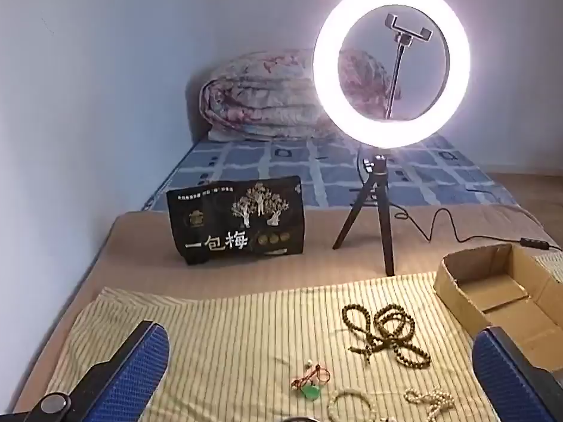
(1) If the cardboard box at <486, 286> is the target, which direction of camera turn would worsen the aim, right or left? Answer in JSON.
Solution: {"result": "left"}
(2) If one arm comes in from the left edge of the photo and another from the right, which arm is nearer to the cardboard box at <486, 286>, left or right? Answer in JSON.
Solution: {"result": "right"}
